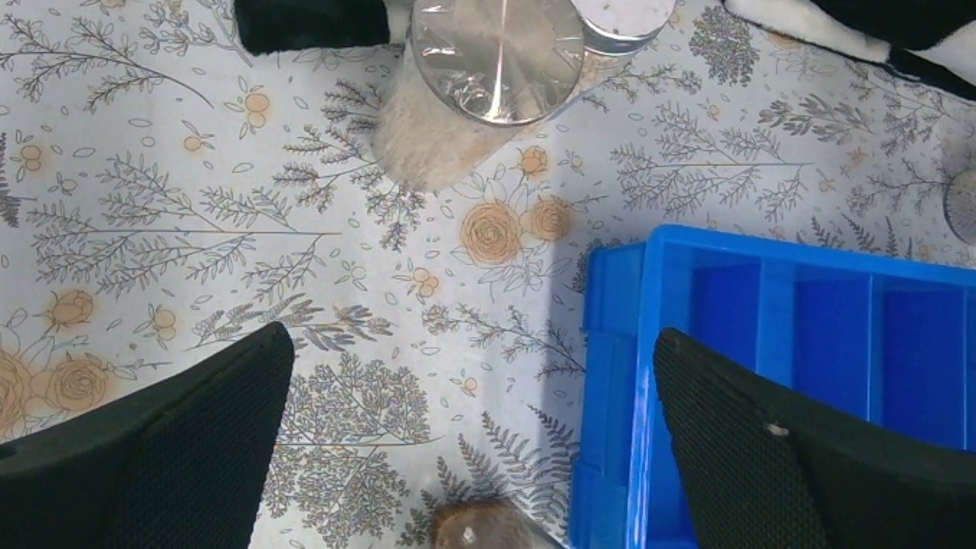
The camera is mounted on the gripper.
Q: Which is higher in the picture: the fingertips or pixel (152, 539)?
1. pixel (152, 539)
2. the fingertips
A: 2
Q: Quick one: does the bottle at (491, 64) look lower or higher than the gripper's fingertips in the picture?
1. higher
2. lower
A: 1
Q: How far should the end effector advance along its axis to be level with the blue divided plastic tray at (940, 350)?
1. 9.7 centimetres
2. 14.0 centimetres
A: 2
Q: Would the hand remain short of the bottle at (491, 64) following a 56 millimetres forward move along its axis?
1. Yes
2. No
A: 1
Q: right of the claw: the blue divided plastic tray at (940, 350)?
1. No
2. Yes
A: 2
